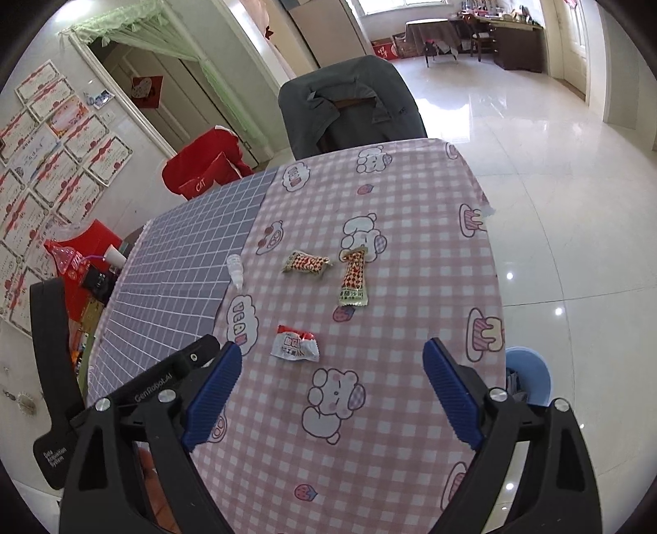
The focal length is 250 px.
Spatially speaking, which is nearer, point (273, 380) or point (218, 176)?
point (273, 380)

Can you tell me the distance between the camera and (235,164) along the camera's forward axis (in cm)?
92.7

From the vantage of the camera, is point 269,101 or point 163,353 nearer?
point 163,353

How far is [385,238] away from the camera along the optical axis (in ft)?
1.035

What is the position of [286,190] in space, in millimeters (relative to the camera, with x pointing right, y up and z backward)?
(-86, 162, -461)

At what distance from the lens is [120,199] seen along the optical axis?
0.930m

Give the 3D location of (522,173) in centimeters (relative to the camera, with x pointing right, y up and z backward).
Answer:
(111.6, 59.0, -106.7)

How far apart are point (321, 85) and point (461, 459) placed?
3.618 ft

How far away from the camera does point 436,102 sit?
176.6 cm

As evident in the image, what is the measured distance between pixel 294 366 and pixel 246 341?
0.283 feet

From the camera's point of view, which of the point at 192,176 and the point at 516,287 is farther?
the point at 192,176

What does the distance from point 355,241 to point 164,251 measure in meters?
0.547

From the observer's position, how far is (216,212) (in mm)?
540

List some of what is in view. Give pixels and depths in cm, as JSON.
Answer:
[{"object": "blue bin", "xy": [529, 380], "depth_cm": 55.1}]

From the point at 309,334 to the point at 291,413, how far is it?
0.094 m

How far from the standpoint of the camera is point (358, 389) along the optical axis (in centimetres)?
23.5

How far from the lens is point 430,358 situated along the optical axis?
0.333ft

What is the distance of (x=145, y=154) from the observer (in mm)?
1049
